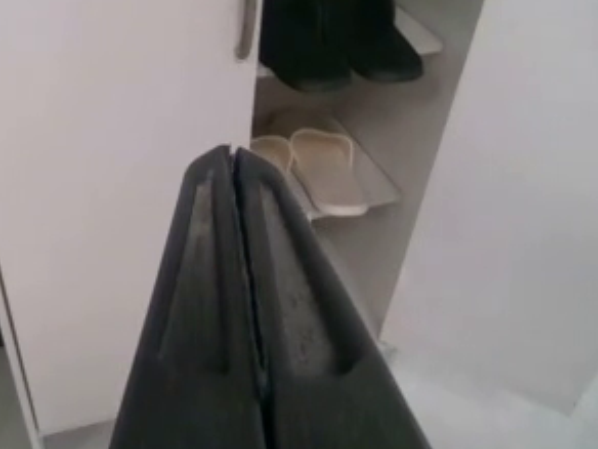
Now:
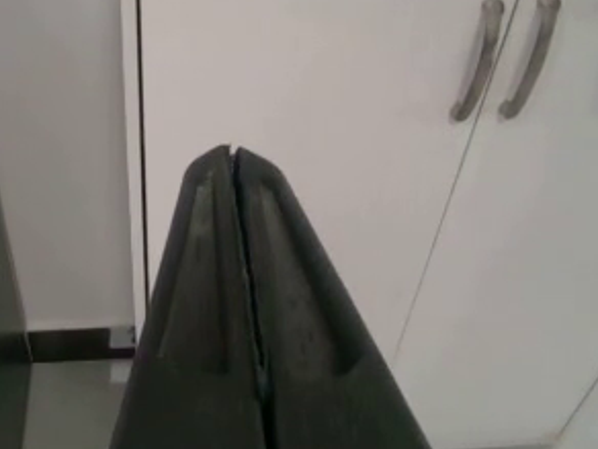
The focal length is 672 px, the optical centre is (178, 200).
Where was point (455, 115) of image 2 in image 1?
[238, 55]
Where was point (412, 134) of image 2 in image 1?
[206, 76]
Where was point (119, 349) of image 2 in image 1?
[1, 336]
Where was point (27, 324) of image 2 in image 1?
out of view
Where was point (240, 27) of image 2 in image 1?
out of view
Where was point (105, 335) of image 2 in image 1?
out of view
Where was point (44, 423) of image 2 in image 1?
out of view
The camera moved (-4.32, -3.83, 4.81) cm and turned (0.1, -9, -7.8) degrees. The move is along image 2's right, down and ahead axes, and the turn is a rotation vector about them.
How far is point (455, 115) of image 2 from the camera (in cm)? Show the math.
In image 1: (238, 55)
Lens distortion: small
Corrected for the turn = (238, 55) rotated by (-0.1, 9, 7.8) degrees = (366, 69)
Shift in x = 366 - 455 = -89 px
Pixels from centre = 366 - 178 = 188 px
Depth = (focal length * move right - pixels from centre * move ahead) / shift = (672 * (-4.32) - 188 * 4.81) / (-89) = (-2903.04 - 904.28) / (-89) = -3807.32 / (-89) = 42.8 cm
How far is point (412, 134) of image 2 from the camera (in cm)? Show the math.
In image 1: (206, 76)
Lens distortion: small
Corrected for the turn = (206, 76) rotated by (-0.1, 9, 7.8) degrees = (330, 87)
Shift in x = 330 - 412 = -82 px
Pixels from centre = 330 - 178 = 152 px
Depth = (focal length * move right - pixels from centre * move ahead) / shift = (672 * (-4.32) - 152 * 4.81) / (-82) = (-2903.04 - 731.12) / (-82) = -3634.16 / (-82) = 44.3 cm
